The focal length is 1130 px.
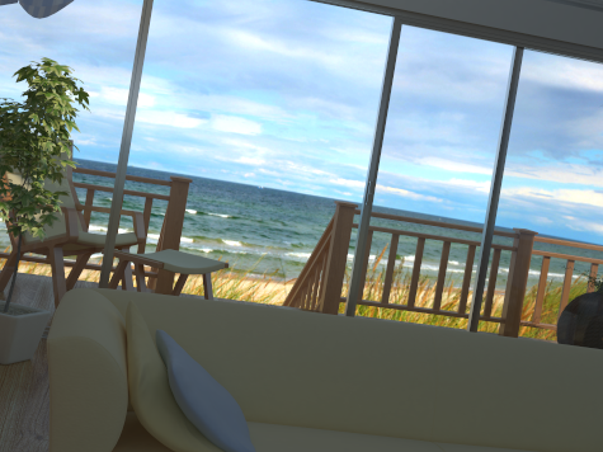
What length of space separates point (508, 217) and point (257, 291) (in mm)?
6762

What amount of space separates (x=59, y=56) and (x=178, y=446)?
11.1 ft

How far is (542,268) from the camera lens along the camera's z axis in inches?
249

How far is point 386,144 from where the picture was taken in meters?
6.12

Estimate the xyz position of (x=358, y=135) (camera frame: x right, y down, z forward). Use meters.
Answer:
(0.65, -1.03, 12.67)

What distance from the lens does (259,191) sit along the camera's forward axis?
12688 mm

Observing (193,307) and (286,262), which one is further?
(286,262)

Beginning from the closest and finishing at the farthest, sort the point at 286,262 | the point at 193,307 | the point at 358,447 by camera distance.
the point at 358,447 < the point at 193,307 < the point at 286,262

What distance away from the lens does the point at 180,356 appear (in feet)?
10.5

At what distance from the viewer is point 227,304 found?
374cm

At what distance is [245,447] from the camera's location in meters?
3.01

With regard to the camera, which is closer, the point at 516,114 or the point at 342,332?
the point at 342,332

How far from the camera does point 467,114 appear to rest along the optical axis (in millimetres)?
6174

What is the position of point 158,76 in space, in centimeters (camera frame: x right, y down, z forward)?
(-156, -163, 1237)

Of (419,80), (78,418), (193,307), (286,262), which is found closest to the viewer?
(78,418)

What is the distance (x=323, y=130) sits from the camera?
12.7 metres

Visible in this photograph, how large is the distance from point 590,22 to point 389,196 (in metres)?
1.50

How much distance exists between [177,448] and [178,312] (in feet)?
2.43

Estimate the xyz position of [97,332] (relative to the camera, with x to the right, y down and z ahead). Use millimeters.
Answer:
(-530, 275, 3003)

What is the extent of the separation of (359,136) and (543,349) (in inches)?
351

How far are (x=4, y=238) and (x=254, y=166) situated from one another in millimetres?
6854

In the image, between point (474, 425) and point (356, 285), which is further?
point (356, 285)

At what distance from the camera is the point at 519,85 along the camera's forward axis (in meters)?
6.20
